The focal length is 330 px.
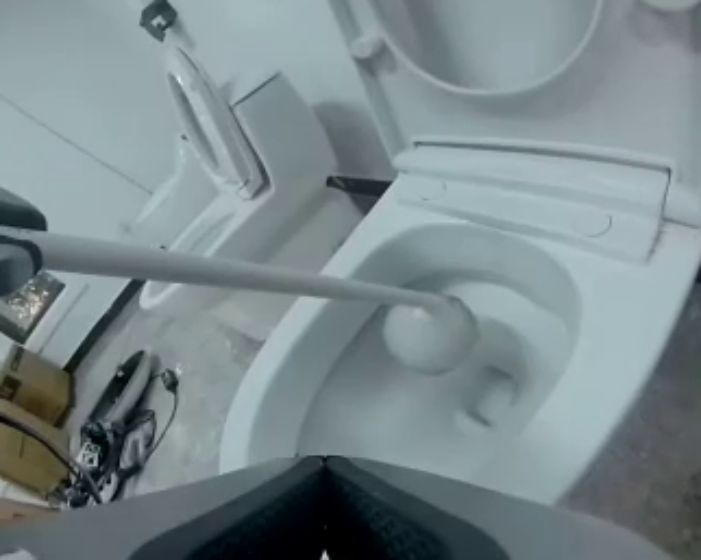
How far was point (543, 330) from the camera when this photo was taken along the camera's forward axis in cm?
38.2

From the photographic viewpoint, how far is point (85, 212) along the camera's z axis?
1935 mm

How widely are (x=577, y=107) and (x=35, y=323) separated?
325.2 cm

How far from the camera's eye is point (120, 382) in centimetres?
130.7

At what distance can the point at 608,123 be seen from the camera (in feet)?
0.75

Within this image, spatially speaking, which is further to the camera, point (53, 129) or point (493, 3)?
point (53, 129)

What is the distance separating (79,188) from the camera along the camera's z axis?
6.091 ft

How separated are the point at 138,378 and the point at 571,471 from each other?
1588 mm

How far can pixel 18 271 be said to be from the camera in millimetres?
110

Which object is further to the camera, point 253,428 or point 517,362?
point 517,362

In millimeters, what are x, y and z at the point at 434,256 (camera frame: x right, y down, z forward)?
(111, -32, 431)

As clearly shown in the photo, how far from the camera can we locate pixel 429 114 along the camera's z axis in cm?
37.5

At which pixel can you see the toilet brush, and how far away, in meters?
(216,266), 0.190 meters

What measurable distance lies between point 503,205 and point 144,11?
63.13 inches

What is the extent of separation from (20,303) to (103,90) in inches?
69.58

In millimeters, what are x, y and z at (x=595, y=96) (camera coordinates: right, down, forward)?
(204, -151, 221)

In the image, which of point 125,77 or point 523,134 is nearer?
point 523,134

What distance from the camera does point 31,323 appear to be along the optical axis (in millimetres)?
1941
